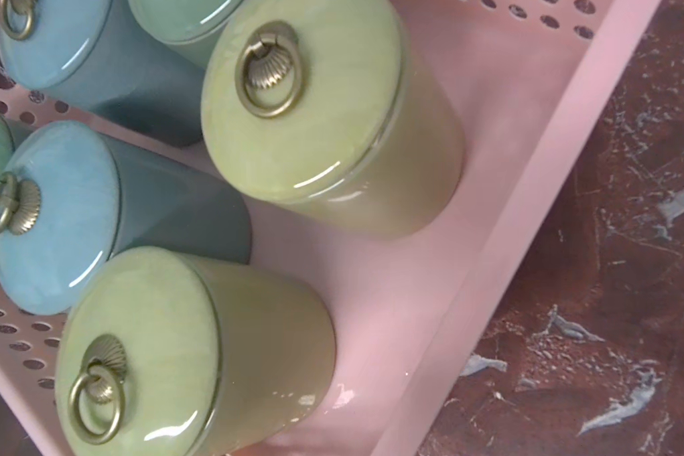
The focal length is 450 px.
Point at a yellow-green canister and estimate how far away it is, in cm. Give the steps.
Location: (138, 369)
Opposite edges: (150, 246), (225, 453)
Size in the image = sqrt((225 - 150)^2 + (453 - 246)^2) = 220 px
Actual size: about 7.7 cm
Depth = focal length * actual size / size in the image = 450 * 7.7 / 220 = 15.8 cm
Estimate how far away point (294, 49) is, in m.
0.138
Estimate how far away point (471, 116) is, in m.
0.216
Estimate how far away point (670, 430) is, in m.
0.174
